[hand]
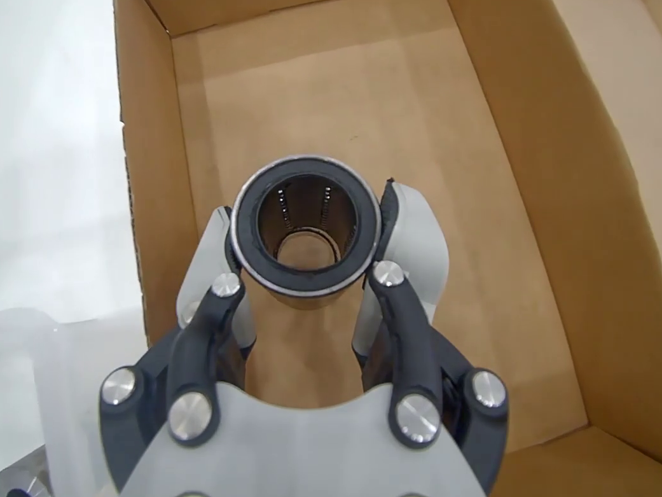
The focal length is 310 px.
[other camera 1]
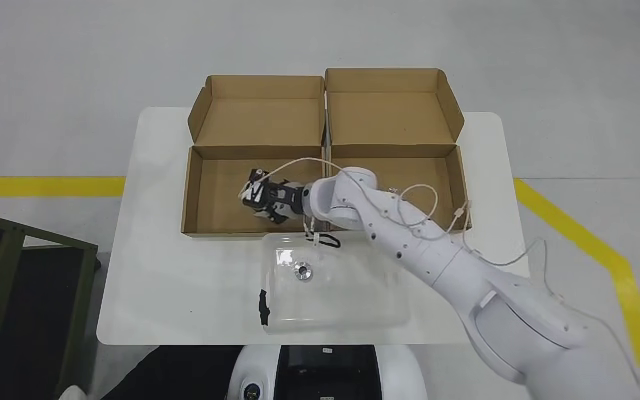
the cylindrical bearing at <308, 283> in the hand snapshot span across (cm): 5.3
